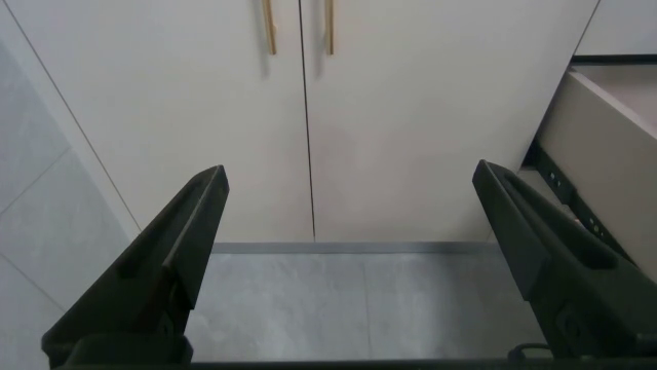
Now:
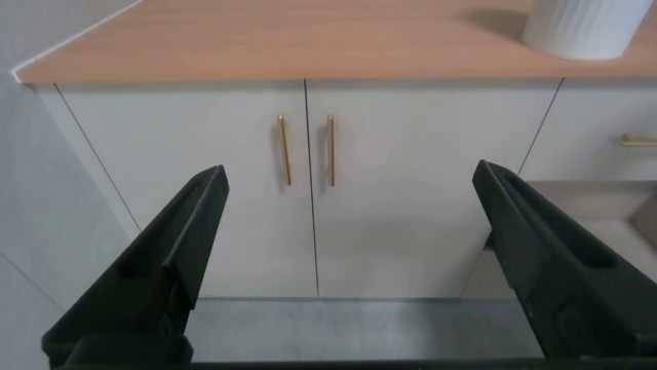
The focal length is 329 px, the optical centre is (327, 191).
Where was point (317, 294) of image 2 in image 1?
[314, 238]
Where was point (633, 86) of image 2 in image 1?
out of view
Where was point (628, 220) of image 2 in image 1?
out of view
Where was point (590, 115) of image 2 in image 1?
out of view
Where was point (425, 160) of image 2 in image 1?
[453, 21]
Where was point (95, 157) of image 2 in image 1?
out of view
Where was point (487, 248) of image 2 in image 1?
[523, 167]
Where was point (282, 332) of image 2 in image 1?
[271, 287]
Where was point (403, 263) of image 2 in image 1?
[419, 192]
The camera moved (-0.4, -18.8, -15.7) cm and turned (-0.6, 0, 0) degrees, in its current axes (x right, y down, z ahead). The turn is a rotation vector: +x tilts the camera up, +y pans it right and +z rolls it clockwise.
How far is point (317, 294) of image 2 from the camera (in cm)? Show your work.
In image 1: (314, 238)
Lens distortion: small
Without the rotation = (314, 238) rotated by (0.6, 0, 0) degrees = (314, 234)
Disparity in y = 234 − 294 = -60 px
Pixels from centre = 234 − 191 = 43 px
Depth = (focal length × move down − pixels from centre × move ahead) ÷ disparity = (329 × (-18.8) − 43 × (-15.7)) ÷ (-60) = (-6185.2 − (-675.1)) ÷ (-60) = -5510.1 ÷ (-60) = 91.8 cm
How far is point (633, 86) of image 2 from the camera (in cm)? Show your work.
In image 1: out of view, so can't triangulate
Depth by eye ≈ 51.7 cm
